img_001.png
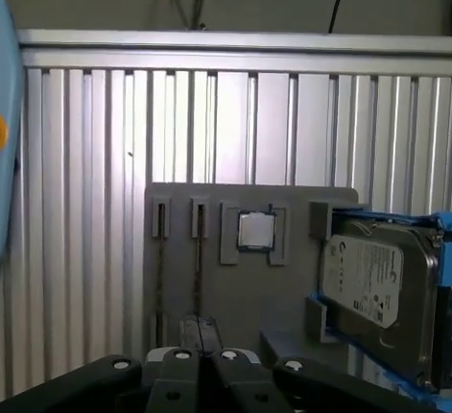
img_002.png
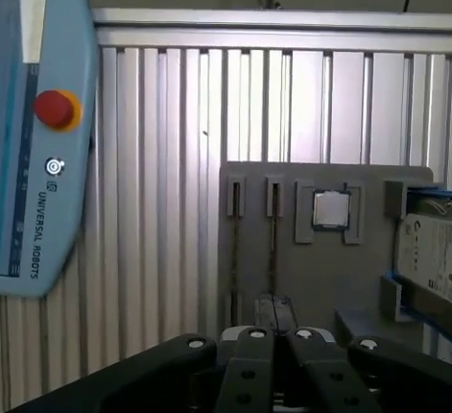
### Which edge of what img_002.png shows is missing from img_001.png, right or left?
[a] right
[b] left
b

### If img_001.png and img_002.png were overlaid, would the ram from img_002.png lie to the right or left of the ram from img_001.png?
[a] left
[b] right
b

